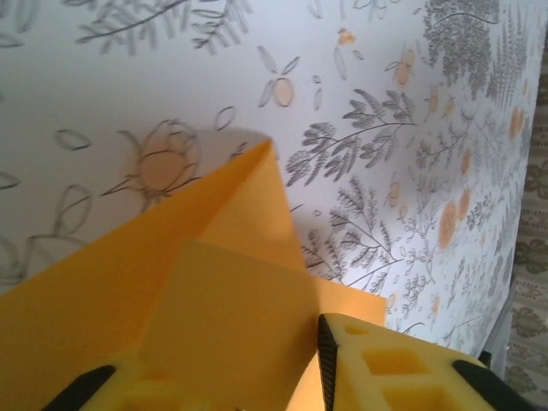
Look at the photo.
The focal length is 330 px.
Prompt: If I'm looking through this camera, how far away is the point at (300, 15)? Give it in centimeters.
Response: 11.0 centimetres

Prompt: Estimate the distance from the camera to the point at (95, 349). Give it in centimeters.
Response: 7.7 centimetres

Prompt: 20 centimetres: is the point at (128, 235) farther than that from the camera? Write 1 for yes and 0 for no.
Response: 0

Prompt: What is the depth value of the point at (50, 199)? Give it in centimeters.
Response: 6.7 centimetres

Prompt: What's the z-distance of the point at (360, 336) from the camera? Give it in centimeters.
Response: 7.3 centimetres

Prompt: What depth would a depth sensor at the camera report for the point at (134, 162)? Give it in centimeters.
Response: 7.9 centimetres

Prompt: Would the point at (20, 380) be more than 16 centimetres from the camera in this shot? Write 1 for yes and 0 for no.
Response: 0

